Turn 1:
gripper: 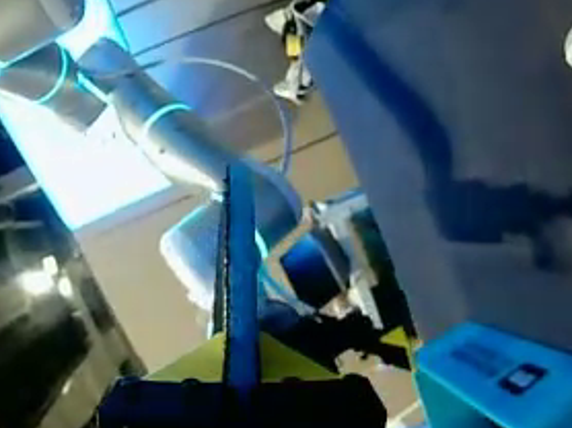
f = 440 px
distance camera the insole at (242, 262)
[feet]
around 0.4 feet
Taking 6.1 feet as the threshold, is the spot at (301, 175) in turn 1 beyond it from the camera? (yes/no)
yes
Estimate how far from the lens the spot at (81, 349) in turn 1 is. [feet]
around 19.0 feet
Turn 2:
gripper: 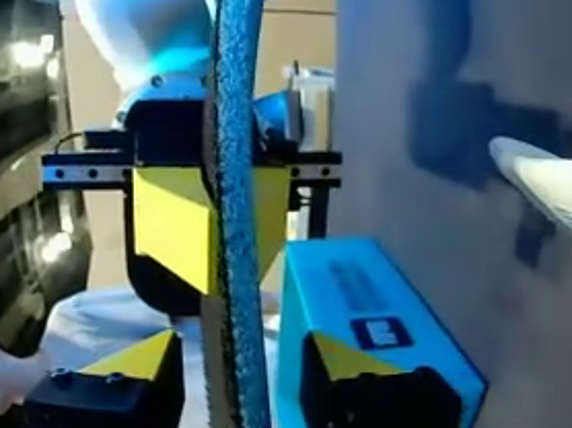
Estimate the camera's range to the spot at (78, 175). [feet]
around 0.6 feet
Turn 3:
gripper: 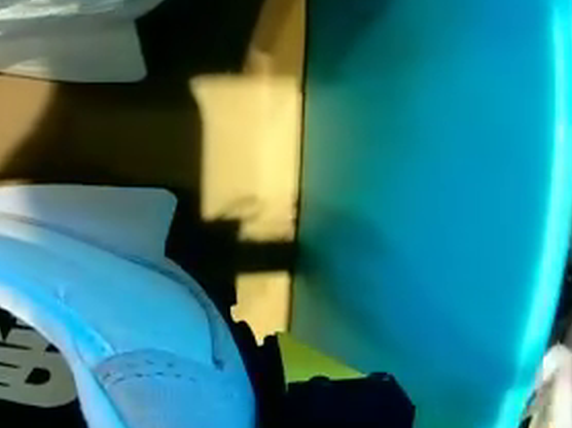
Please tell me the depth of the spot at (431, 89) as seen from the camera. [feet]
around 0.3 feet
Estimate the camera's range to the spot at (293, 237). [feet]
around 0.7 feet
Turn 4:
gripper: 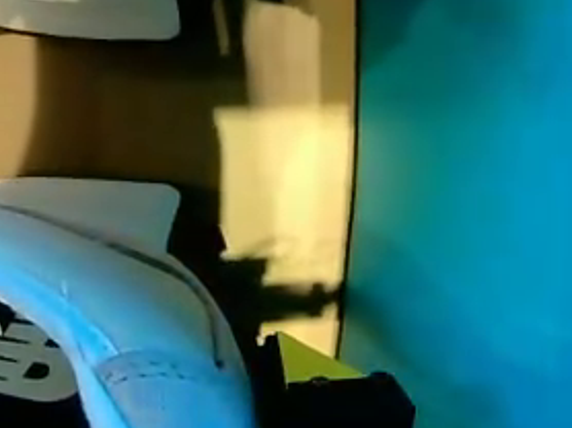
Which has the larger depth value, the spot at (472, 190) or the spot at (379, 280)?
the spot at (379, 280)
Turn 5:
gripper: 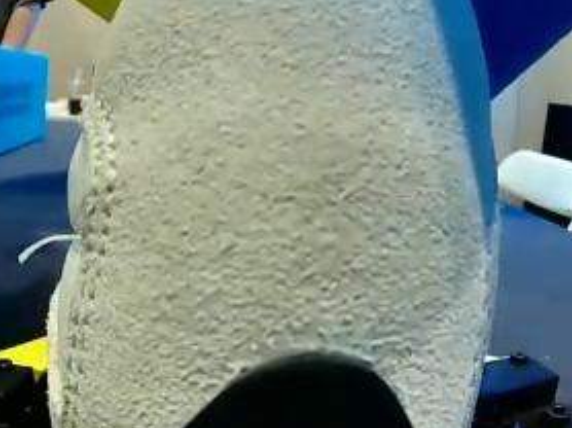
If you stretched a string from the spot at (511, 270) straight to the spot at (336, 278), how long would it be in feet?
around 0.9 feet
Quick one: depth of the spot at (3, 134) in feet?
around 1.5 feet
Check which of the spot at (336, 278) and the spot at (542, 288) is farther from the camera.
the spot at (542, 288)
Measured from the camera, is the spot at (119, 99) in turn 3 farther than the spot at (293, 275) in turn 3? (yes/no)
no
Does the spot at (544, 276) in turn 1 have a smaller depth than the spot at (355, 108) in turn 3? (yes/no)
no
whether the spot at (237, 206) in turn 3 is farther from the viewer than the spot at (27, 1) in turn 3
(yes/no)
yes
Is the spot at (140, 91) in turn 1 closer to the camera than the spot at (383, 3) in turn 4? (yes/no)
no
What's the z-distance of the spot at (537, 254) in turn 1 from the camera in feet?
around 1.6 feet
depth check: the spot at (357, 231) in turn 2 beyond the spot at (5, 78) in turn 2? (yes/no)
no
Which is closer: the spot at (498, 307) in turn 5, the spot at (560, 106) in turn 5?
the spot at (498, 307) in turn 5
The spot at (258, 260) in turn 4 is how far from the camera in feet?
around 0.5 feet
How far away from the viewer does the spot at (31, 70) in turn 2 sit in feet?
around 15.1 feet
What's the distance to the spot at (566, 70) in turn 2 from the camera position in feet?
around 0.8 feet
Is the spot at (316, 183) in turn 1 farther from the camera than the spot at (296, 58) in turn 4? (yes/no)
yes
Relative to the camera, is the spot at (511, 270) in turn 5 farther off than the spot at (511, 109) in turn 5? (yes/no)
no
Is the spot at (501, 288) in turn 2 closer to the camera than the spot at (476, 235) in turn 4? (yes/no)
no
